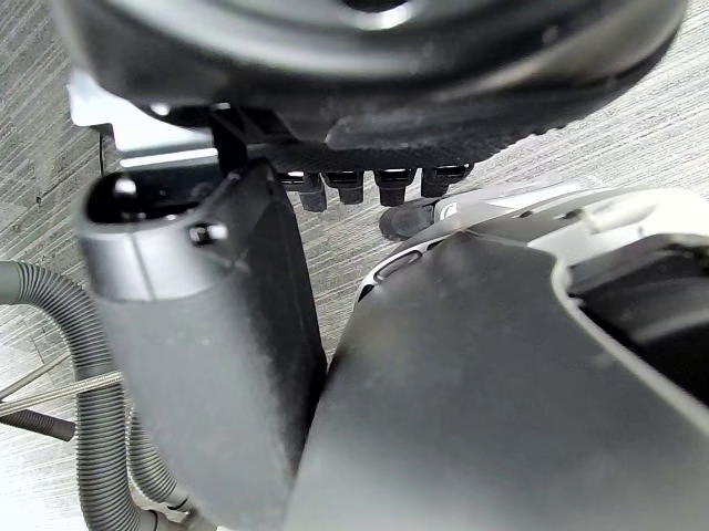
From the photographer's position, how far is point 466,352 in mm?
63

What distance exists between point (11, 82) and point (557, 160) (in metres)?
1.280

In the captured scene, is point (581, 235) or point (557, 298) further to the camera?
point (581, 235)

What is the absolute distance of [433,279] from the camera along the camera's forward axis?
0.089 metres

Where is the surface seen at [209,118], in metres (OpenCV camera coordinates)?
(-0.023, -0.023, 0.052)

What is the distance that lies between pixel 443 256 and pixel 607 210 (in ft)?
0.175

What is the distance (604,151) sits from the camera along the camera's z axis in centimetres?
53.4

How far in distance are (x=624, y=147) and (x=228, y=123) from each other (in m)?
0.666

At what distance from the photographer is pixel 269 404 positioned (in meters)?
0.061

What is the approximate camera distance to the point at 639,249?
74 millimetres

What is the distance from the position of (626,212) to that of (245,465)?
124mm

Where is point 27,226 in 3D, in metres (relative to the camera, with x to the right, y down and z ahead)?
(-0.895, -0.116, 0.890)

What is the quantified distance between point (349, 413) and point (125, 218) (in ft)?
0.170

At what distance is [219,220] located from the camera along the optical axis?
0.161ft

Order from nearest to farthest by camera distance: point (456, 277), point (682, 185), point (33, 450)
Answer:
point (456, 277)
point (682, 185)
point (33, 450)

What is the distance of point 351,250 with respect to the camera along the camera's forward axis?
67.6 cm

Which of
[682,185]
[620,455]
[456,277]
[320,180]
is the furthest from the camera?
[682,185]

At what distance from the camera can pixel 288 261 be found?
65mm

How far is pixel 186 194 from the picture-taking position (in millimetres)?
55

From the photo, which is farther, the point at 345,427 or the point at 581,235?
the point at 581,235

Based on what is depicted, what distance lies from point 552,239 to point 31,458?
4.620 feet

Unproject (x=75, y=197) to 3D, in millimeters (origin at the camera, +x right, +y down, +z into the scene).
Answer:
(-710, -180, 834)

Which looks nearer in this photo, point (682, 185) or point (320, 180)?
point (320, 180)
